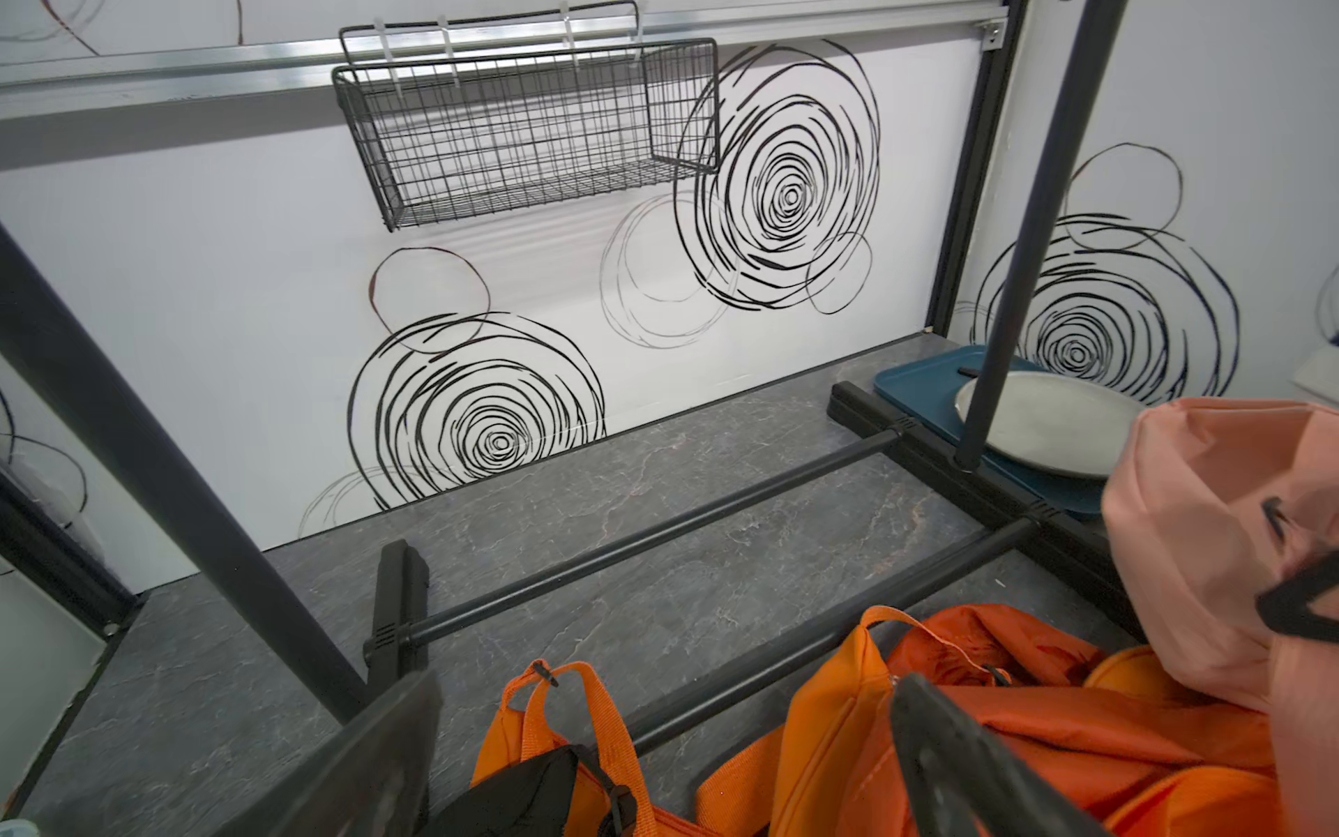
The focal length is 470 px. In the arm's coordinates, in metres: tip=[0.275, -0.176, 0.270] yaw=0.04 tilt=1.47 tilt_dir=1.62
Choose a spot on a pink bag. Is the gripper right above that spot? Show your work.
Pink bag: at (1178, 556)
Where the gripper would land: below the image
Offset right in the image ~ 0.259 m
Offset up in the image ~ 0.115 m
Image right, in the arm's axes = (cos(yaw), sin(yaw)) = (cos(0.04), sin(0.04)) = (0.999, 0.040)
Image up, in the arm's axes = (-sin(yaw), cos(yaw)) = (-0.040, 0.999)
Move = offset right * image right + offset up * image up = 0.259 * (0.999, 0.040) + 0.115 * (-0.040, 0.999) = (0.254, 0.125) m
Goal = tip + move = (0.275, -0.176) + (0.254, 0.125) = (0.529, -0.051) m
Length of the move = sqrt(0.254**2 + 0.125**2) = 0.283 m
Lined up (within 0.02 m)? 0.283 >= 0.02, so no
